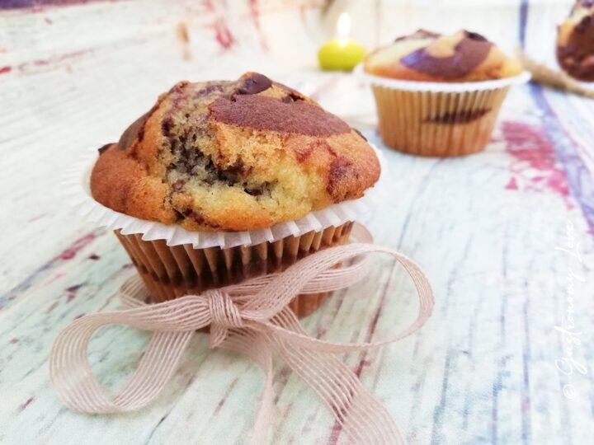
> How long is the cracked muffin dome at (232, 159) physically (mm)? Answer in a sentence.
The overall length of the cracked muffin dome at (232, 159) works out to 69 millimetres.
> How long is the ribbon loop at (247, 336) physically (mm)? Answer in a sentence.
The overall length of the ribbon loop at (247, 336) works out to 92 millimetres.
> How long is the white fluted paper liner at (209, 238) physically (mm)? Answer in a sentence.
The overall length of the white fluted paper liner at (209, 238) works out to 73 millimetres.
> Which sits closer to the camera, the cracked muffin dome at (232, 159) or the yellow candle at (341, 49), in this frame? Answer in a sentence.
When the cracked muffin dome at (232, 159) and the yellow candle at (341, 49) are compared by distance to the camera, the closer is the cracked muffin dome.
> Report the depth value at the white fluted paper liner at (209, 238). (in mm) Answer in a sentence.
The estimated depth of the white fluted paper liner at (209, 238) from the camera is 195 millimetres.
